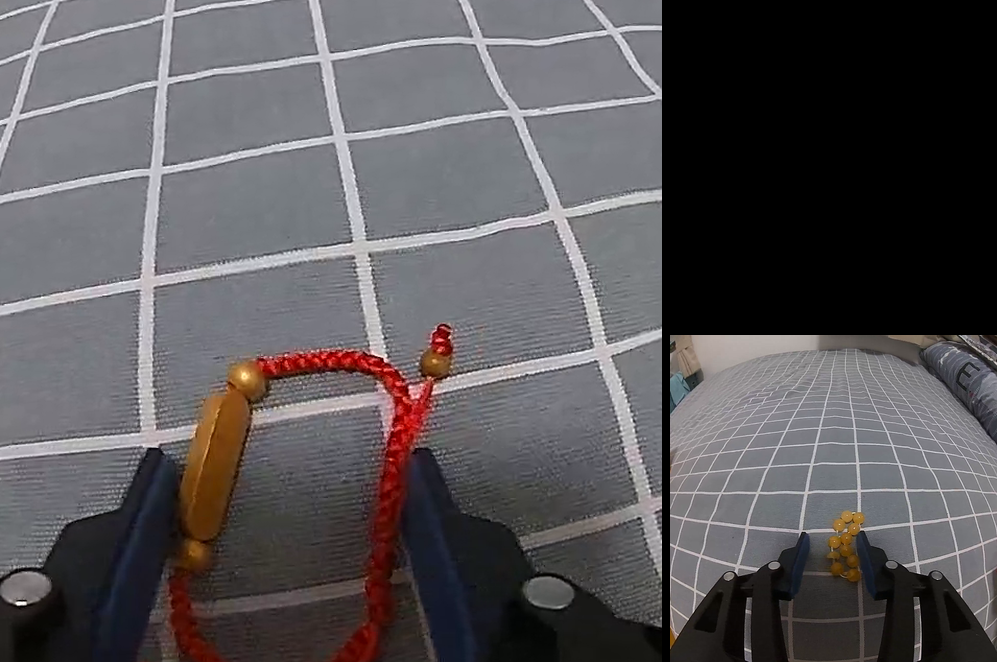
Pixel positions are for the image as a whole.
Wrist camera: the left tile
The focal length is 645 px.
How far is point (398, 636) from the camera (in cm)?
10.7
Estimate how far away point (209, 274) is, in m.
0.15
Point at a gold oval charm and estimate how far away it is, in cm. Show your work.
Position in the image: (213, 466)
Endpoints: (192, 538), (232, 389)
Apparent size = √((232 − 192)² + (538 − 389)²) = 154 px
Real size ≈ 3.0 cm
Depth = focal length × real size ÷ apparent size = 645 × 3.0 ÷ 154 = 12.6 cm
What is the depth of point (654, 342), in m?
0.13
